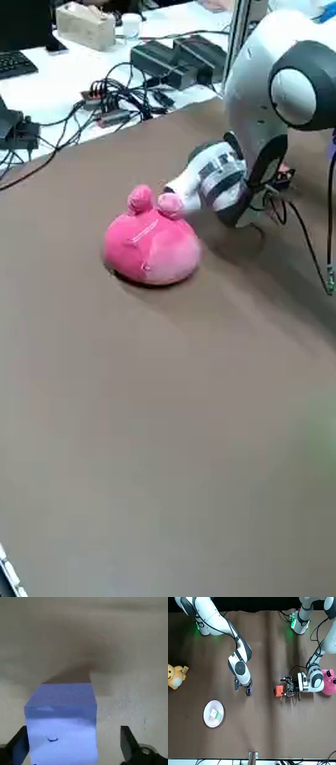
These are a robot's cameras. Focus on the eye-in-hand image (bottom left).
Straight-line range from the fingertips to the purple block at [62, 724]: 3.5 centimeters.
